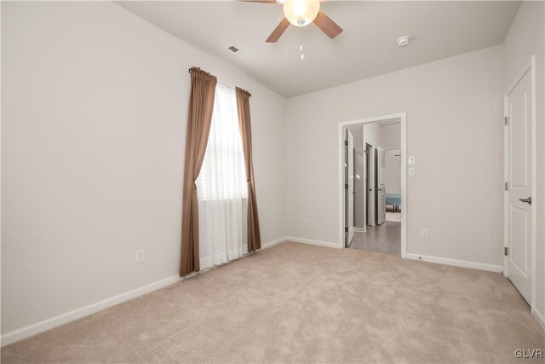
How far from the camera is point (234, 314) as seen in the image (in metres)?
2.03

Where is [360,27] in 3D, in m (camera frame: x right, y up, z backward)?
(0.94, 1.64, -2.57)

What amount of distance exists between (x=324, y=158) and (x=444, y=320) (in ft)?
9.31

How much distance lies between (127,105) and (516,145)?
3.90m

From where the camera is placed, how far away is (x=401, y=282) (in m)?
2.64

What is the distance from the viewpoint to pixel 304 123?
450cm

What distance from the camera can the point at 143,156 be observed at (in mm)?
2449

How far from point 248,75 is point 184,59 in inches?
45.4

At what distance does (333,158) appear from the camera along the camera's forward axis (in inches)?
164

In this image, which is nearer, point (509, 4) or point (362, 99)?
point (509, 4)

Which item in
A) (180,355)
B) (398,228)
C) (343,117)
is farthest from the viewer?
(398,228)

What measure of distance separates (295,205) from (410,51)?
2916 mm

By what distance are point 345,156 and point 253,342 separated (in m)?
3.28

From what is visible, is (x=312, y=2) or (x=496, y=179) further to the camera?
(x=496, y=179)

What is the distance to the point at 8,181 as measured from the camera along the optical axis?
1.68m

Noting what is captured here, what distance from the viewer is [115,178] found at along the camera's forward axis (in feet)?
7.34

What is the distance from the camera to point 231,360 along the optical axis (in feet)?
4.92

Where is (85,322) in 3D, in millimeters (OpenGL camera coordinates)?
(-1495, -1124, -1930)

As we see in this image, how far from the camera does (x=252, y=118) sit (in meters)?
3.91

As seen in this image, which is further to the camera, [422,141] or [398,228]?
[398,228]

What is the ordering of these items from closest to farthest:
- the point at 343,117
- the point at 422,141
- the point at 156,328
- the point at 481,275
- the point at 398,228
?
the point at 156,328 < the point at 481,275 < the point at 422,141 < the point at 343,117 < the point at 398,228

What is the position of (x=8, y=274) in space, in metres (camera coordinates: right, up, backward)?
(-1.84, -0.64, -1.67)

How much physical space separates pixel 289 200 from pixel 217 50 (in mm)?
2787
